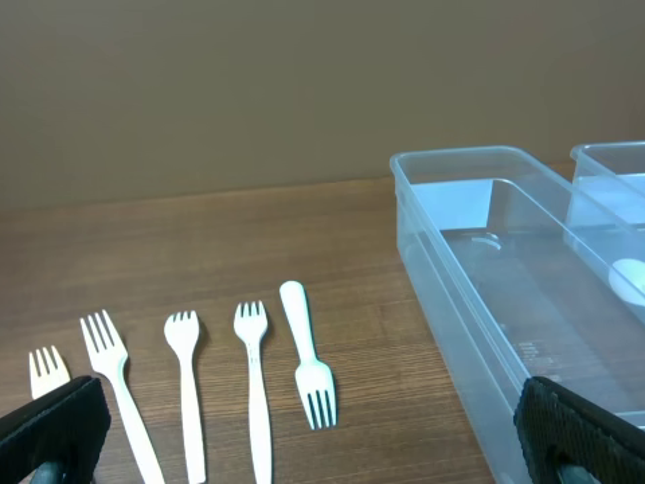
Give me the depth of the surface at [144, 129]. roughly 56.8cm
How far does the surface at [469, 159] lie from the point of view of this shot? roughly 43.5cm
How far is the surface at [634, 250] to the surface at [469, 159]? roughly 16.3cm
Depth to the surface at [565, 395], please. roughly 8.1cm
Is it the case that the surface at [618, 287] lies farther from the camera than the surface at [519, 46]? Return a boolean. false
